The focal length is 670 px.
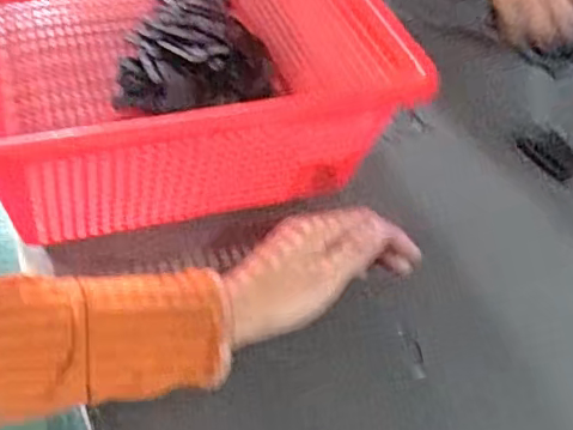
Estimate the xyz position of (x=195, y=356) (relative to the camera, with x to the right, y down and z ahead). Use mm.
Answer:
(-51, 79, 375)

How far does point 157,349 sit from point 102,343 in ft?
0.10

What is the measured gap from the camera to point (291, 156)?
0.46 m

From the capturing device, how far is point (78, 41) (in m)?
0.60

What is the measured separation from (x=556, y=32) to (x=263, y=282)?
1.546ft

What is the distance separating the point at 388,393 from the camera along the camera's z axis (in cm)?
48.9

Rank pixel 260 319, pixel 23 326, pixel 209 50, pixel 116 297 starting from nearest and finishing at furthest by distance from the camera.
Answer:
pixel 23 326 → pixel 116 297 → pixel 260 319 → pixel 209 50

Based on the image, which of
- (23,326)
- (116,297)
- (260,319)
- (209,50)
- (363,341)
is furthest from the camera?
(209,50)

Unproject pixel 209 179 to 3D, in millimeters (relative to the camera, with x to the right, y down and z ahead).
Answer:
(-52, -24, 449)

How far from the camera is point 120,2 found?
66.0 centimetres

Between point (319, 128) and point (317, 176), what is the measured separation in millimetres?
64

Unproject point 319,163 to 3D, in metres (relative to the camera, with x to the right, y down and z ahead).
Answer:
(0.023, -0.037, 0.486)

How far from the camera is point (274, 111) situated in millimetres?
402

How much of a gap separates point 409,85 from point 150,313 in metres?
0.22

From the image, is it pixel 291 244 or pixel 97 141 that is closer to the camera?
pixel 97 141

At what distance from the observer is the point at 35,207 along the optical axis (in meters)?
0.40

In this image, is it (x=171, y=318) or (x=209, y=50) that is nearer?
(x=171, y=318)

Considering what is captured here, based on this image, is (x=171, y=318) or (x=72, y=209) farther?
(x=72, y=209)

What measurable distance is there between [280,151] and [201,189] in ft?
0.20

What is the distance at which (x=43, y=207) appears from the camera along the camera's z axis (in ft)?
1.32

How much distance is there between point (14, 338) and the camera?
0.34 metres

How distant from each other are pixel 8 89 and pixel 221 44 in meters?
0.19

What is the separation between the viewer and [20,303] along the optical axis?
0.34m
